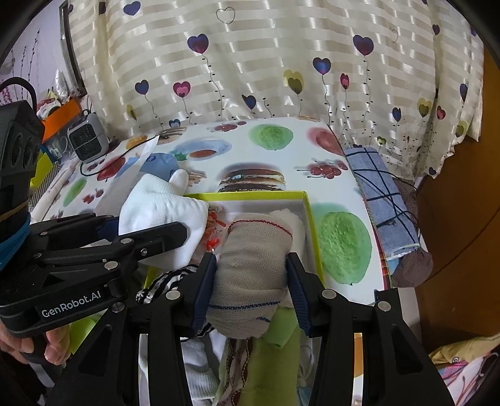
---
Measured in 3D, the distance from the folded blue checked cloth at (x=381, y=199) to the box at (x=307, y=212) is 396 millimeters.
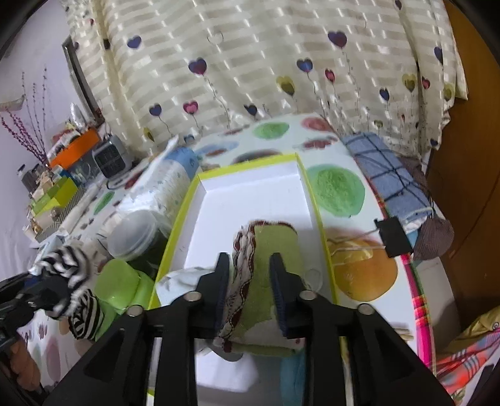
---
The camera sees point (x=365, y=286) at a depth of 135 millimeters.
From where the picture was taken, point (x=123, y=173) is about 522 millimeters away.
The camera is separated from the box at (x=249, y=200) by 256 millimeters.
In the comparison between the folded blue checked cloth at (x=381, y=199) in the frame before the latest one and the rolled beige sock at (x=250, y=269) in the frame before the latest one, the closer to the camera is the rolled beige sock.
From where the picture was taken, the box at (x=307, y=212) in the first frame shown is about 189 millimeters away.
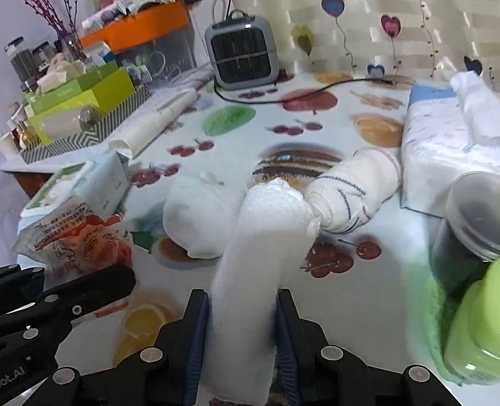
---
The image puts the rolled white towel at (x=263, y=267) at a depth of 115 millimeters.
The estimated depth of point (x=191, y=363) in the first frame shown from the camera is 102 millimeters.
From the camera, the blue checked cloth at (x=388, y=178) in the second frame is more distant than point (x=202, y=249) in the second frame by 230 millimeters.
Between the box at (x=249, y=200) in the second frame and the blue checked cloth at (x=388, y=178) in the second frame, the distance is 441 millimeters.
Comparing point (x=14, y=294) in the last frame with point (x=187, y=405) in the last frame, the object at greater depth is point (x=14, y=294) in the last frame.
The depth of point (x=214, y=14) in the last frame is 627 millimeters.
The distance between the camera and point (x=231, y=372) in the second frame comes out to 110 millimeters.
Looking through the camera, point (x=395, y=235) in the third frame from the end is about 377 millimeters away.
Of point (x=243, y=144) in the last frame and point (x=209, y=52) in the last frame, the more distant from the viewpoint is point (x=209, y=52) in the last frame.
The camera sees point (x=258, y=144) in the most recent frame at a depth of 344 millimeters.
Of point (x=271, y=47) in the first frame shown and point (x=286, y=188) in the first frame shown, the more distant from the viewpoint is point (x=271, y=47) in the first frame shown.
